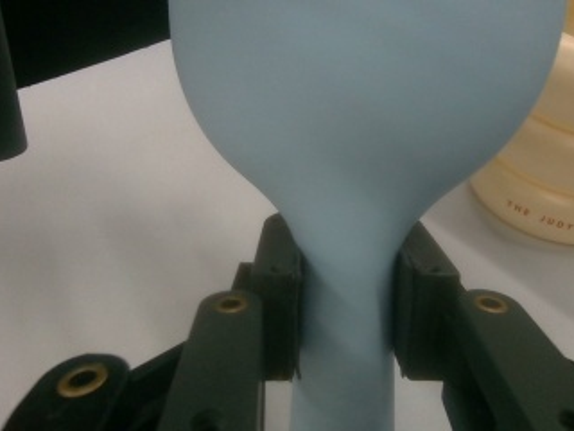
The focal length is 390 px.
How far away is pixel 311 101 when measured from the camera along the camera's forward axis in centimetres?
6.8

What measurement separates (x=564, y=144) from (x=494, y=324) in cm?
14.0

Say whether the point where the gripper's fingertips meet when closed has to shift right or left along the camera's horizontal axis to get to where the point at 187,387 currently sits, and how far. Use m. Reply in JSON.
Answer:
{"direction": "left", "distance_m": 0.027}

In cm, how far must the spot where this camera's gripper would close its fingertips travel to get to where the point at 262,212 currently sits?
13.2

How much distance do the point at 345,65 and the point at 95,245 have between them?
216 millimetres

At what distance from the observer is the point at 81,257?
0.230 m

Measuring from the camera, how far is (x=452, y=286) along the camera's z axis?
0.231 ft

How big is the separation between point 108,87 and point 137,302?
24.3 centimetres

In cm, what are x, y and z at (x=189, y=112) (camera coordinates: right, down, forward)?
(-8.0, -8.5, 32.3)

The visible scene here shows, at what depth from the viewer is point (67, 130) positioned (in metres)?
0.321

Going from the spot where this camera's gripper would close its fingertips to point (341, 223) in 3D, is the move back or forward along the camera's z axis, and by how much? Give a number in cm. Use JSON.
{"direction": "back", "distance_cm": 3.5}

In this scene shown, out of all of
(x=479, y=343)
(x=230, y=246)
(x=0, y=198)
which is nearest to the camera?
(x=479, y=343)

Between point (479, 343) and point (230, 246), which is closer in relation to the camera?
point (479, 343)

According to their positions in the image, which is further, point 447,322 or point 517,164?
point 517,164

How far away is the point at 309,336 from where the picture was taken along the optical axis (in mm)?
83

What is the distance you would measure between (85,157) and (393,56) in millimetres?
286

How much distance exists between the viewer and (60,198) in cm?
26.7

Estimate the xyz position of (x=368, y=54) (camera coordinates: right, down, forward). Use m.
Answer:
(0.013, -0.026, 0.063)

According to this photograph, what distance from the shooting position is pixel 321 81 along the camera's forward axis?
2.59 inches

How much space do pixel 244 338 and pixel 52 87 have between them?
404 mm

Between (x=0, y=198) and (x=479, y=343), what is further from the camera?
(x=0, y=198)

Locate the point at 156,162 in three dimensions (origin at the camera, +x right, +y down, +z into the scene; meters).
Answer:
(-0.093, -0.038, 0.283)

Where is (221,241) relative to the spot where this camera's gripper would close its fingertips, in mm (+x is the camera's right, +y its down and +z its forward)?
(-51, 9, 116)

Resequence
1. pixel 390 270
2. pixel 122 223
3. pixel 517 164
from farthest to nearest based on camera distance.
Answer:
pixel 122 223 → pixel 517 164 → pixel 390 270

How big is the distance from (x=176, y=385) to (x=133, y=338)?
159 mm

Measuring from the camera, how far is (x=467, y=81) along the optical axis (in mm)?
65

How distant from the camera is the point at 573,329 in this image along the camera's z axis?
169 millimetres
